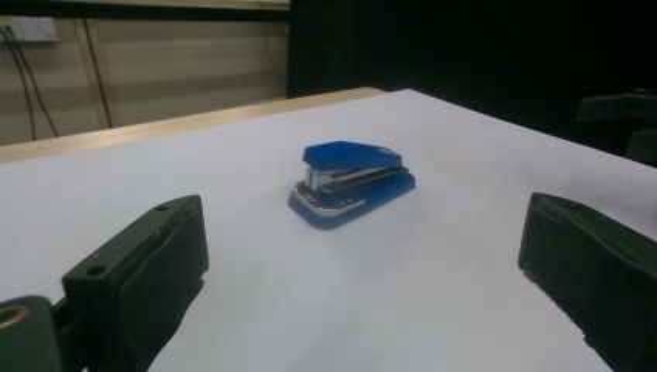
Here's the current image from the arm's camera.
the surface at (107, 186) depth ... 29.8cm
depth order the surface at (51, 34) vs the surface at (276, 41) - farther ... The surface at (276, 41)
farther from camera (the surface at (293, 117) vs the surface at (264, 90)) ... The surface at (264, 90)
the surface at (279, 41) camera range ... 175.2cm
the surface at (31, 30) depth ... 104.1cm
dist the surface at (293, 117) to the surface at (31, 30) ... 110.0cm
